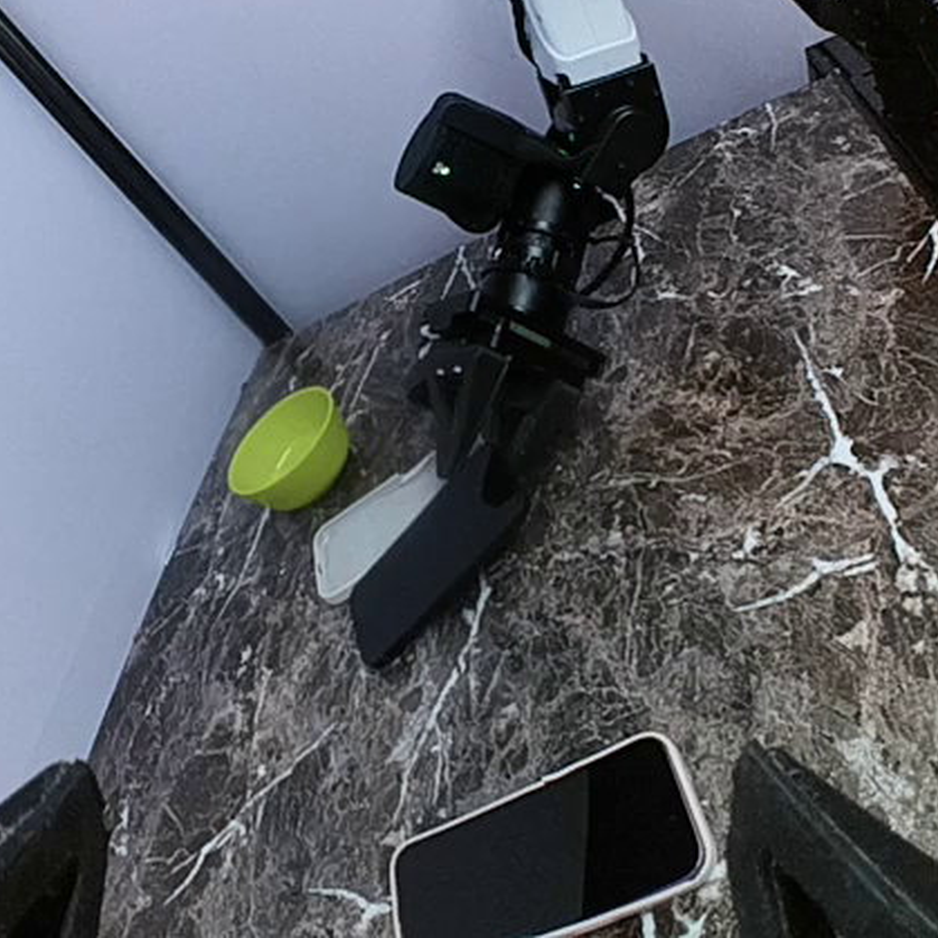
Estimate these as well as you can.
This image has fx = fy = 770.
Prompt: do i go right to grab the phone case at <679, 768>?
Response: Yes

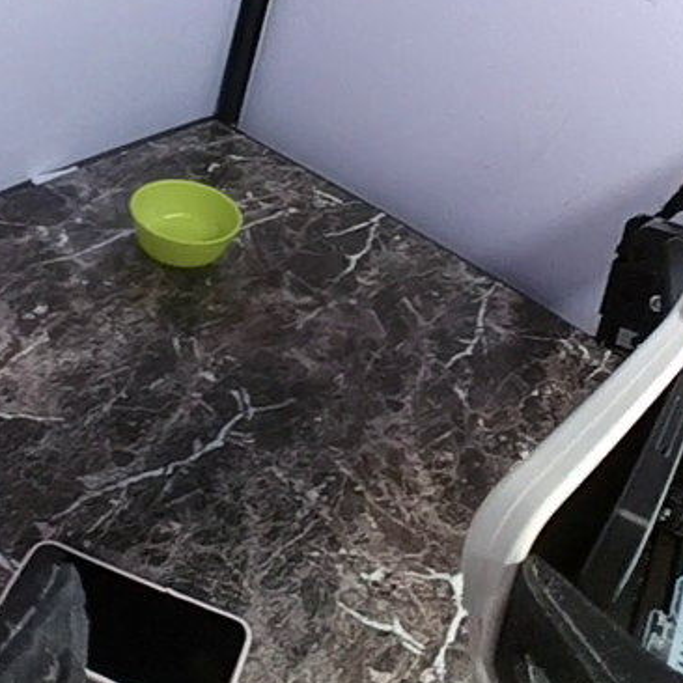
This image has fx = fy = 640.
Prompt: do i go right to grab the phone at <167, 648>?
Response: No

